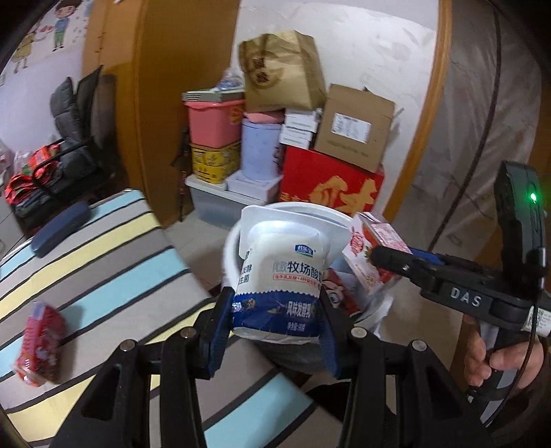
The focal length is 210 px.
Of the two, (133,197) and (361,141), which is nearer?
(133,197)

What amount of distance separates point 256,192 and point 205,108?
406 mm

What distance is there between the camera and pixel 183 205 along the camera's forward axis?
1.02m

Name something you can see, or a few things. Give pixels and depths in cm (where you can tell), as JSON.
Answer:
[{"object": "dark blue case", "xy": [60, 229]}, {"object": "striped bed", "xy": [103, 268], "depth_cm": 21.7}, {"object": "carton", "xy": [359, 245], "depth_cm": 19.6}, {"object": "red snack packet", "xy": [39, 344]}]

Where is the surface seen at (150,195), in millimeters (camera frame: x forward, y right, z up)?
(817, -538, 188)

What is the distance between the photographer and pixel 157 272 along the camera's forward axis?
0.23 metres

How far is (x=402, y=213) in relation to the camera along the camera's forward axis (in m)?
1.06

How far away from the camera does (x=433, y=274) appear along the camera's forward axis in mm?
96

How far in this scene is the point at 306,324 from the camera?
0.09 metres

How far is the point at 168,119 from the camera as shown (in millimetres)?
695

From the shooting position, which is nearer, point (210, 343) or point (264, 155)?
point (210, 343)

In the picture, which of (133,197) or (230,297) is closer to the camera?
(230,297)

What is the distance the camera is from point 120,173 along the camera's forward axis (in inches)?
27.92

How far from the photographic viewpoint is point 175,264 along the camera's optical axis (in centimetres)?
24.7

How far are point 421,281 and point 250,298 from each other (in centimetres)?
10.3

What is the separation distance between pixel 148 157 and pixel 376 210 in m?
1.03

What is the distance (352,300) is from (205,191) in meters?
0.83

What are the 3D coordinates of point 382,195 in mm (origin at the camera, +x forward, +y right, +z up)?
(853, 495, 189)
